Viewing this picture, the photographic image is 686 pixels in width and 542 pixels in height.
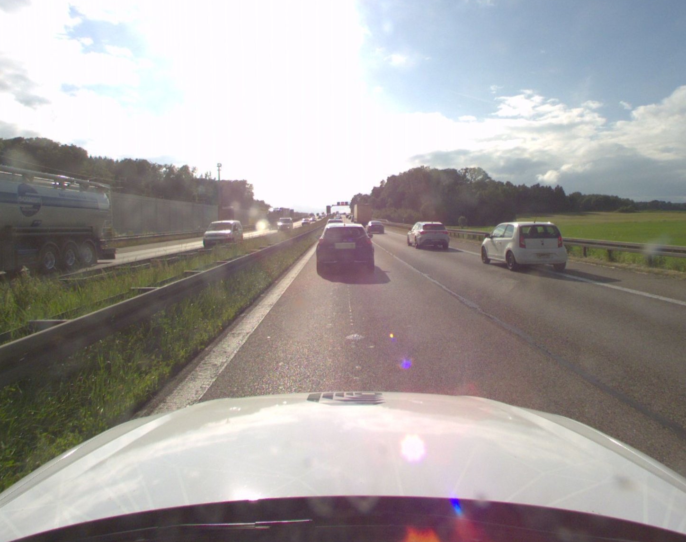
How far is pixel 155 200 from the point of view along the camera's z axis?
62.0m

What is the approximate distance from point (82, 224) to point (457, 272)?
15.6 metres

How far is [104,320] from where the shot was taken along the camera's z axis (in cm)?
461

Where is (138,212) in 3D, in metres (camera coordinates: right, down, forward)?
(-25.63, -7.26, 56.70)

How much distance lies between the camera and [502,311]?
25.5ft

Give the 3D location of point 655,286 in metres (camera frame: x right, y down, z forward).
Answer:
(6.98, 0.32, 10.43)

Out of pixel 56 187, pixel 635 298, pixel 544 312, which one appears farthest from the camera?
pixel 56 187

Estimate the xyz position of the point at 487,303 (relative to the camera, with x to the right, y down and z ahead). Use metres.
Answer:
(2.63, 0.56, 8.48)

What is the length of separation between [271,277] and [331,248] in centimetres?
221

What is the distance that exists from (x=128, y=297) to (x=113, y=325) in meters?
1.04

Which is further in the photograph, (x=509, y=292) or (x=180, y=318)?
(x=509, y=292)

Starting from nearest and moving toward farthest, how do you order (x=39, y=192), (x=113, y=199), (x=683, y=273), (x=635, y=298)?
(x=635, y=298), (x=683, y=273), (x=39, y=192), (x=113, y=199)

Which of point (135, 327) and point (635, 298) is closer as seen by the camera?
point (135, 327)

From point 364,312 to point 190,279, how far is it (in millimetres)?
2826

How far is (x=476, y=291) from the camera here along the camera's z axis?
9.82 meters

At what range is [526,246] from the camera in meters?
13.3

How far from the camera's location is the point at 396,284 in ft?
36.7

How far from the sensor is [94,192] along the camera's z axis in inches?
796

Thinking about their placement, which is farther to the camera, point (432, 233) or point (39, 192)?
point (432, 233)

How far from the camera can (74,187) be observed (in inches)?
742

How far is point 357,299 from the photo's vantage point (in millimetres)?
9077

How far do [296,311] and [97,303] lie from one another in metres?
3.59

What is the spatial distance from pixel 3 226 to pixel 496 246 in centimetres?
1606
